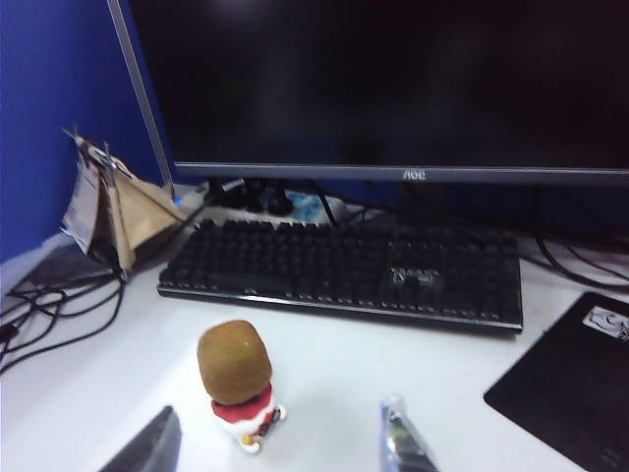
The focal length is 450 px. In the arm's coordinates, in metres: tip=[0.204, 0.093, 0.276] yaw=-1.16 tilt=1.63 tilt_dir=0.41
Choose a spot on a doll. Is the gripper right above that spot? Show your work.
Doll: pixel (234, 364)
Where the gripper would land: below the picture
Offset right in the picture ≈ -0.079 m
Offset up in the picture ≈ 0.185 m
Picture right, in the arm's axes = (cos(yaw), sin(yaw)) = (cos(-1.16), sin(-1.16)) = (0.399, -0.917)
Picture up, in the arm's axes = (-sin(yaw), cos(yaw)) = (0.917, 0.399)
Move = offset right × picture right + offset up × picture up = -0.079 × (0.399, -0.917) + 0.185 × (0.917, 0.399) = (0.138, 0.146) m
Target = tip + move = (0.204, 0.093) + (0.138, 0.146) = (0.342, 0.239) m
Distance to move = √(0.138² + 0.146²) = 0.201 m
Lined up (within 0.02 m)? 0.201 ≥ 0.02, so no
